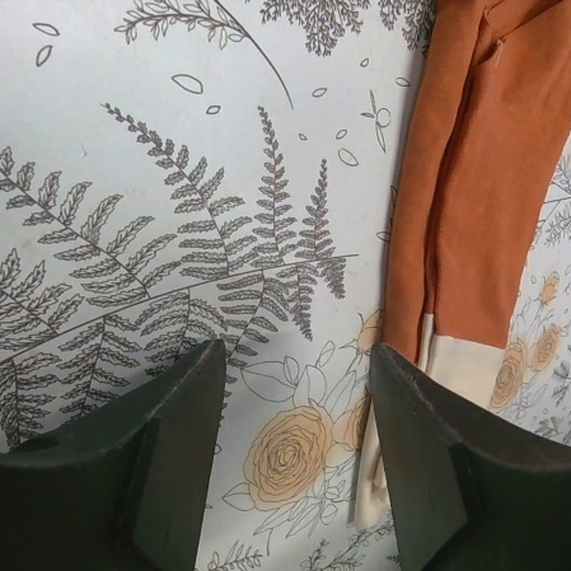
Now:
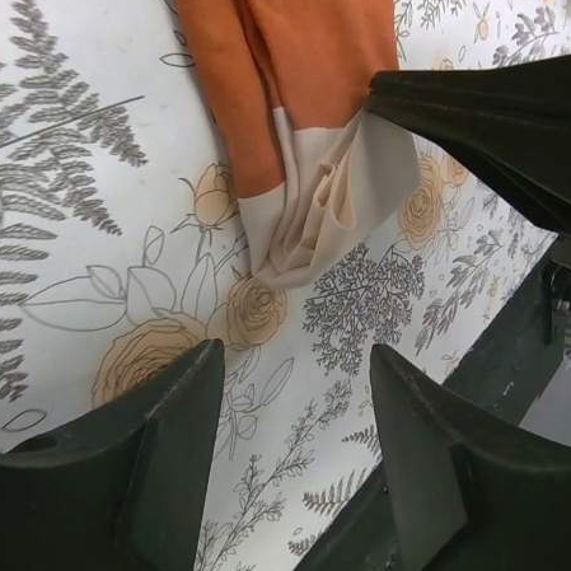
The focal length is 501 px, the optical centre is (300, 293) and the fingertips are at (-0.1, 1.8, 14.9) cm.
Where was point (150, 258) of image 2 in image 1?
[321, 362]
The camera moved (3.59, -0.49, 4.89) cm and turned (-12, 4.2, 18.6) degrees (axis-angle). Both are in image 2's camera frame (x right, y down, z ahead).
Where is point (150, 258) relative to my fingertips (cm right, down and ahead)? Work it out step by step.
Same point in image 1: (321, 362)
Lens distortion: small
Without the rotation = (321, 362) rotated by (12, -4.2, -18.6) degrees = (289, 254)
Parallax in x = 289 − 150 = 139 px
Pixels from centre = 289 − 300 = -11 px
Depth = (focal length × move right − pixels from centre × move ahead) ÷ parallax = (501 × 3.59 − (-11) × 4.89) ÷ 139 = (1798.59 − (-53.79)) ÷ 139 = 1852.38 ÷ 139 = 13.3 cm
Right of the camera = (x − centre x) × depth ÷ focal length = (150 − 300) × 13.3 ÷ 501 = -4.0 cm
Down from the camera = (y − centre y) × depth ÷ focal length = (258 − 293) × 13.3 ÷ 501 = -0.9 cm
From the fingertips = (right, down, depth) − fingertips = (-4.0, -0.9, 13.3) − (-0.1, 1.8, 14.9) = (-3.9, -2.7, -1.6) cm
Between the fingers? no
